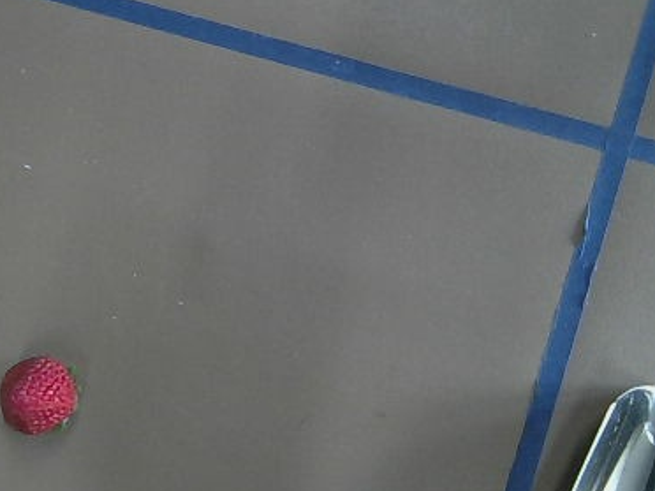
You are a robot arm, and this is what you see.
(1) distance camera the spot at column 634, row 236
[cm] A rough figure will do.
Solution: Estimated at 35 centimetres.
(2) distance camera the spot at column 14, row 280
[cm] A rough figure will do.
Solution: Estimated at 35 centimetres.
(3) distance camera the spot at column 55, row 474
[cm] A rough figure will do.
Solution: Estimated at 34 centimetres.
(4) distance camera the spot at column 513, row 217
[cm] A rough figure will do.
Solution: Estimated at 35 centimetres.
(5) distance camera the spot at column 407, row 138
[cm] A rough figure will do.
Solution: Estimated at 35 centimetres.
